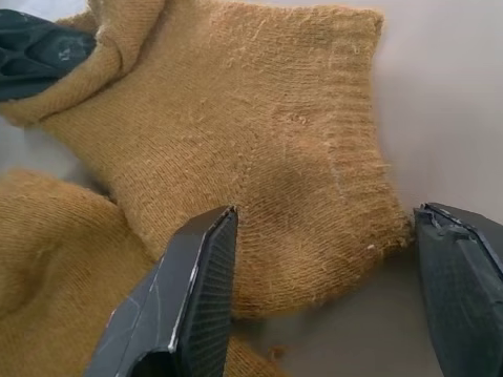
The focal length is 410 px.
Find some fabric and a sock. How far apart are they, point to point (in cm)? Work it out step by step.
Fabric: at (51, 257), depth ≈ 10.9 cm
Sock: at (205, 103), depth ≈ 12.7 cm
Difference in the image plane ≈ 5.8 cm
Depth difference = 12.7 - 10.9 = 1.8 cm
Total distance = √(difference in the image plane² + depth difference²) = √(5.8² + 1.8²) = 6.1 cm
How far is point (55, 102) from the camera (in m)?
0.142
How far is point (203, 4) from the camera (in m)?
0.149
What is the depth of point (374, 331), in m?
0.091
